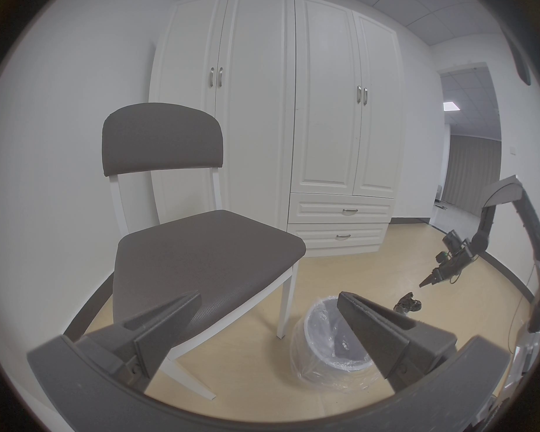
1. how much behind the spot at (299, 83) is the spot at (133, 206)
about 17.0 centimetres
2. how much behind the spot at (292, 238) is the spot at (330, 258)
about 64.9 centimetres
3. how much behind the spot at (340, 158) is the spot at (307, 251)
about 21.5 centimetres
4. Under 10 centimetres from the camera, the spot at (347, 341)?
no
5. Give an estimate of the distance between the spot at (299, 83) and the spot at (292, 238).
about 78.7 centimetres
6. Distance, the spot at (307, 251) to the spot at (330, 258)?
about 17.7 centimetres
